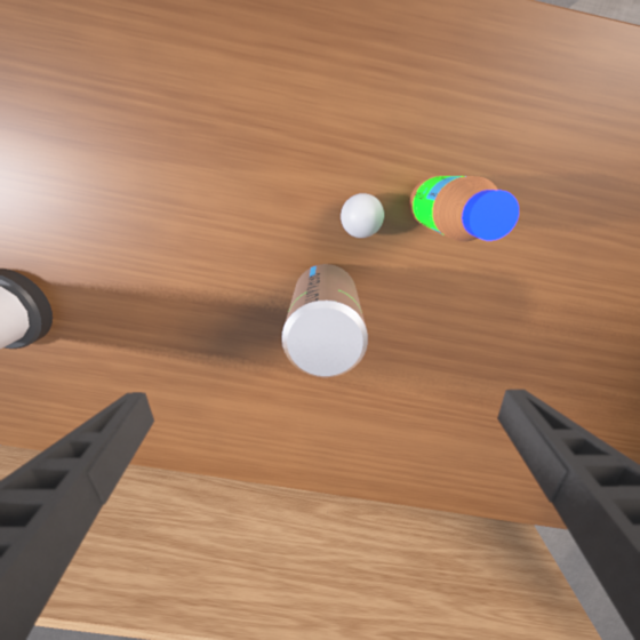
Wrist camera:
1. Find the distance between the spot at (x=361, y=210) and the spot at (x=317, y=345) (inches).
5.1
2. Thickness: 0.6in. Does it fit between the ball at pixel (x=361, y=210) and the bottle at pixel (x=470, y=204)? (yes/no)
yes
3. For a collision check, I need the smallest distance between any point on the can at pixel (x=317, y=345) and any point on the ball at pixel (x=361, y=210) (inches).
1.4
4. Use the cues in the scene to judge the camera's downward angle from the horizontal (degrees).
67
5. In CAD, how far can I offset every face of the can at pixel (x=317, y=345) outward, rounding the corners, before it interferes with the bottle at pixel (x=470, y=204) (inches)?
3.4
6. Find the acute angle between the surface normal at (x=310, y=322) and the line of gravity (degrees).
0
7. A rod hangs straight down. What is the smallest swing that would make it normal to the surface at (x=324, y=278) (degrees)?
90
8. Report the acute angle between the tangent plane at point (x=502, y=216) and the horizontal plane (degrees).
0
